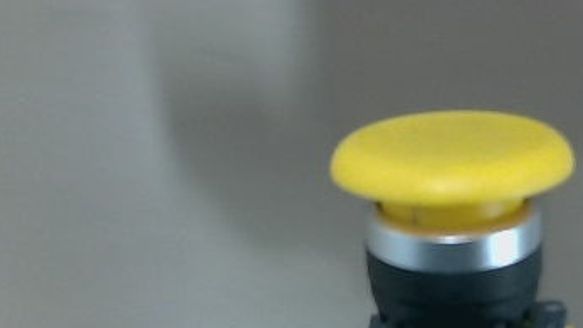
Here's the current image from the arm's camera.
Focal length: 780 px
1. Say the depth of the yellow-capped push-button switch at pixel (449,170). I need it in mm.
Maybe 134 millimetres.
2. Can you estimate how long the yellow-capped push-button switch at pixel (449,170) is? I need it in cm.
I'd say 4.4 centimetres.
